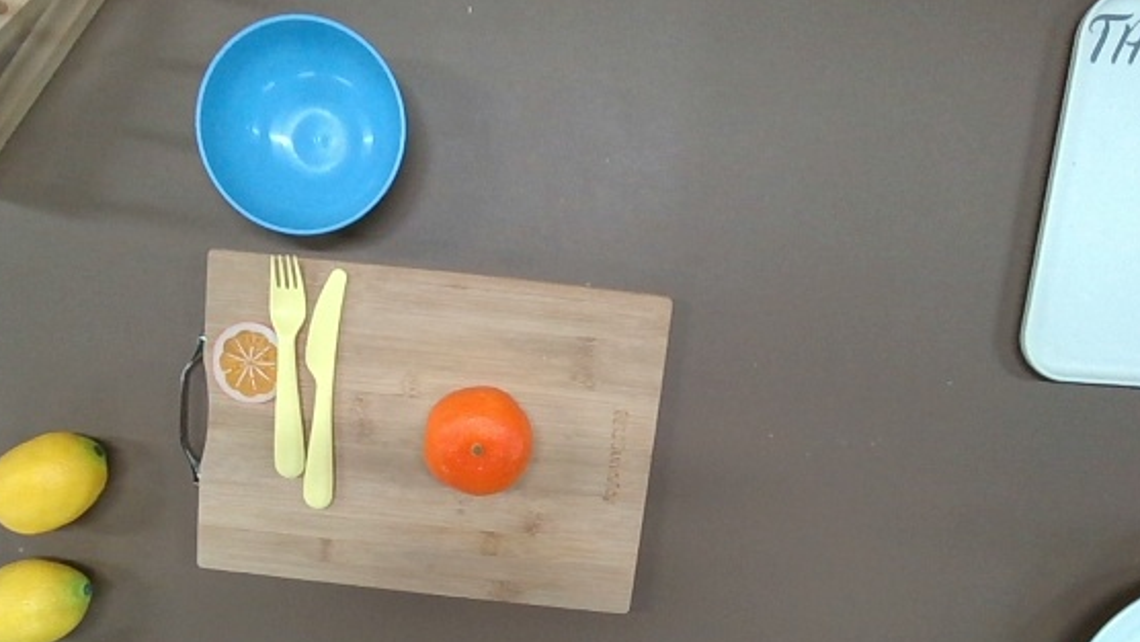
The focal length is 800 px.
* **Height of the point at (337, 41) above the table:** 4 cm.
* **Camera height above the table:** 58 cm.
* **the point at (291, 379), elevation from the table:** 2 cm.
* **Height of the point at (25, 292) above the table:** 0 cm.
